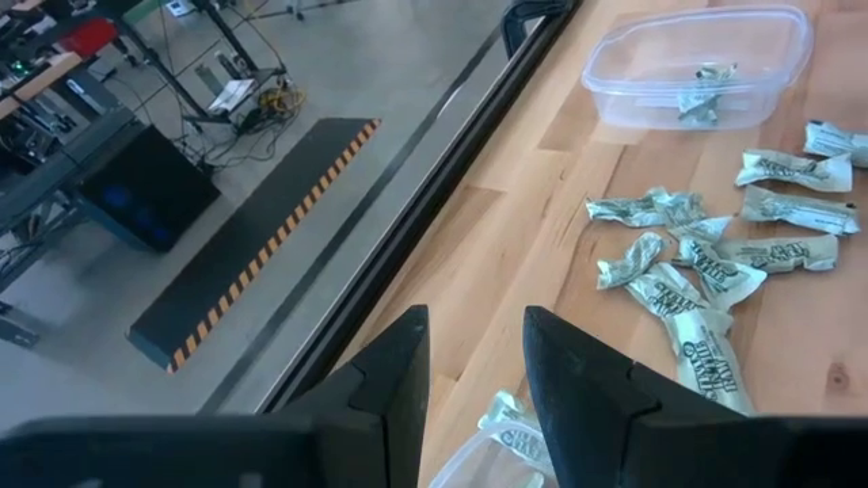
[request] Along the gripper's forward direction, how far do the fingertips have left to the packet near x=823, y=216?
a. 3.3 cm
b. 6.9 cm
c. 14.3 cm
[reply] c
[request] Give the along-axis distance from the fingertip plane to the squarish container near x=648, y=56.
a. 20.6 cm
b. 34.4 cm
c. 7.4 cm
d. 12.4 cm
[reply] b
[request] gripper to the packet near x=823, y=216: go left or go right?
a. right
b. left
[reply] a
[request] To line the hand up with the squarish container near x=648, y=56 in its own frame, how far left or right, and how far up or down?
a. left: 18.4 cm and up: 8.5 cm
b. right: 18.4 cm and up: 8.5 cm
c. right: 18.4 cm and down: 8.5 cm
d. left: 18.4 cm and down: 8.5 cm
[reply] b
